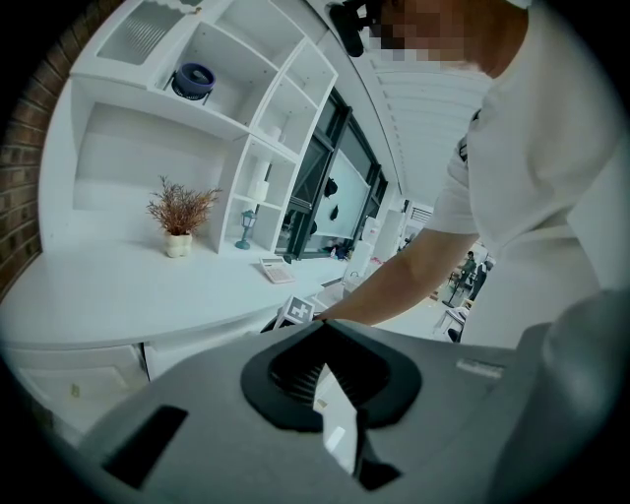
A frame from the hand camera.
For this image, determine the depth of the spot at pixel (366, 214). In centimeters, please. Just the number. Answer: 328.0
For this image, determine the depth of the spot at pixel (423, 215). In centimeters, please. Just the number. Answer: 586.6
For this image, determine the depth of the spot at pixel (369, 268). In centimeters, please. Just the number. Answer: 334.1
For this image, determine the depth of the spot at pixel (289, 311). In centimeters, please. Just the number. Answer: 29.9
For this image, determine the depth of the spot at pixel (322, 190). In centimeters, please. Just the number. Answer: 176.9
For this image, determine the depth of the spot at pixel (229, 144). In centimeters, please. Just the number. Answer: 59.0
